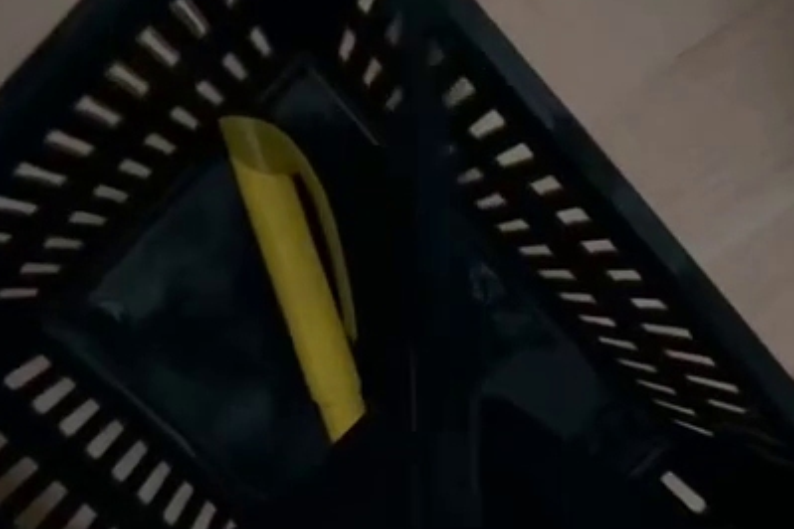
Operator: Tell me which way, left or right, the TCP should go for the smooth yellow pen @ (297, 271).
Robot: Confirmed: left.
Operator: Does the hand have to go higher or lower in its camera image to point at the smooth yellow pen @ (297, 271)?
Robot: Move up in the image.
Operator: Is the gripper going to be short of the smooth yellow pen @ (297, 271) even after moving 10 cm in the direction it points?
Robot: No
